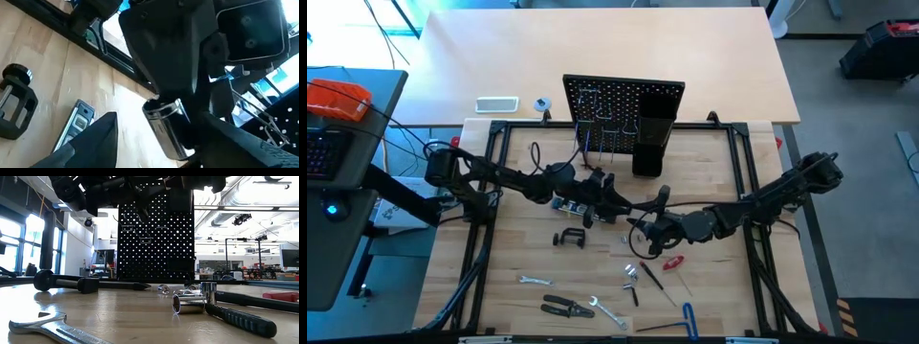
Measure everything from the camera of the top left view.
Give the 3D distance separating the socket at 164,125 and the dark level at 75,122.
About 31.0 cm apart.
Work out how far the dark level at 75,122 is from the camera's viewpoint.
Its depth is about 38.5 cm.
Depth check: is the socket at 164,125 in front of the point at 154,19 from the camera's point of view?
yes
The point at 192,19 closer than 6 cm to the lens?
no
